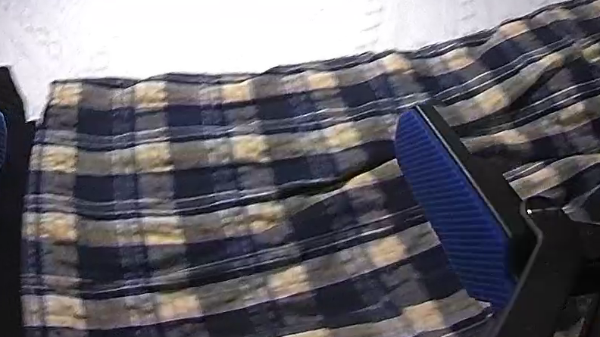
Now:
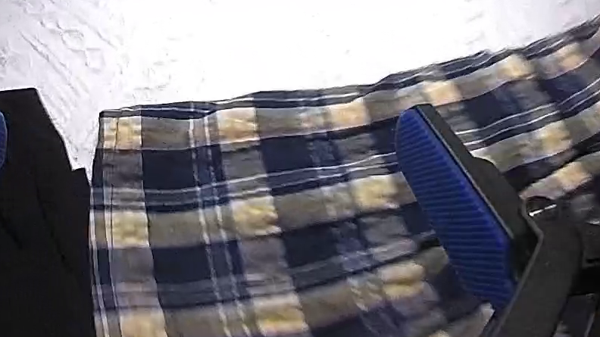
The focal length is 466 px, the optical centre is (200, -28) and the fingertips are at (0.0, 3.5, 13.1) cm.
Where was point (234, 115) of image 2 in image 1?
[148, 87]
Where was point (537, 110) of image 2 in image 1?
[408, 97]
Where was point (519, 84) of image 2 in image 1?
[394, 76]
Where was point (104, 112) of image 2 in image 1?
[54, 81]
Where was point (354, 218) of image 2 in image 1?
[230, 166]
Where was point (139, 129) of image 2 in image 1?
[77, 92]
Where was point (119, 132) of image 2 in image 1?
[63, 94]
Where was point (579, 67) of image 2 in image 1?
[465, 67]
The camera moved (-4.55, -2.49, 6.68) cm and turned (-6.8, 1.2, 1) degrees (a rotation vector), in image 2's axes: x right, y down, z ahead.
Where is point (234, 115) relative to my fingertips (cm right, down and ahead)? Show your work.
In image 1: (148, 87)
Lens distortion: small
Corrected for the turn = (148, 87) rotated by (6.8, -1.2, -1) degrees = (141, 31)
Shift in x = 141 - 234 = -93 px
Pixels from centre = 141 - 200 = -59 px
Depth = (focal length * move right - pixels from centre * move ahead) / shift = (466 * (-4.55) - (-59) * 6.68) / (-93) = (-2120.3 - (-394.12)) / (-93) = -1726.18 / (-93) = 18.6 cm
Right of the camera ~ 1.4 cm
Down from the camera ~ 5.9 cm
Offset = (right, down, depth) - fingertips = (1.4, 5.9, 18.6) - (0.0, 3.5, 13.1) = (1.4, 2.4, 5.5) cm
Would closing now pinch that exact spot? no
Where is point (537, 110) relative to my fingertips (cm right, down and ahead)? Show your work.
In image 1: (408, 97)
Lens distortion: too large to triangulate
Depth by eye ~ 16.5 cm
Right of the camera ~ 15.4 cm
Down from the camera ~ 6.3 cm
Offset = (right, down, depth) - fingertips = (15.4, 6.3, 16.5) - (0.0, 3.5, 13.1) = (15.4, 2.8, 3.4) cm
Would closing now pinch that exact spot? no
